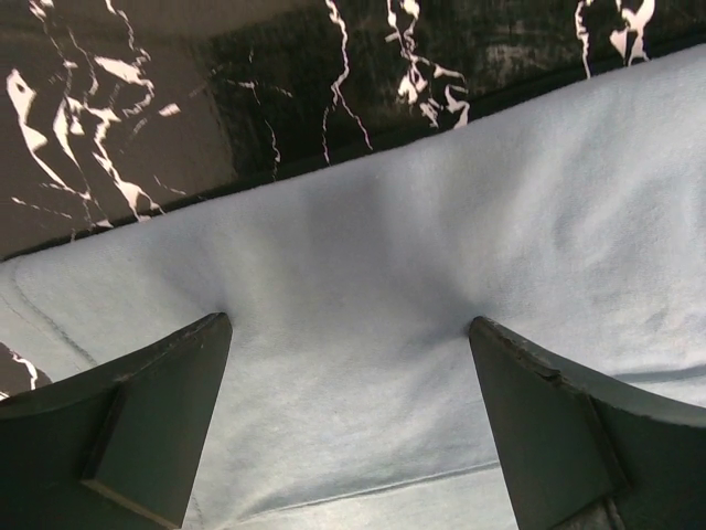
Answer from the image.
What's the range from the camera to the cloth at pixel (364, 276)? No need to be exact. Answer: 14 cm
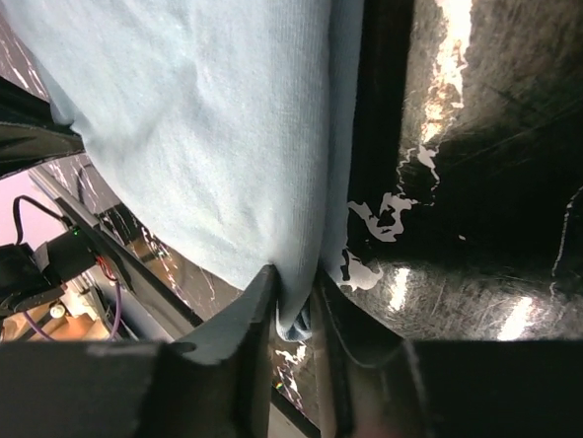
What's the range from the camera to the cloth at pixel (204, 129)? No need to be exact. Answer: 15 cm
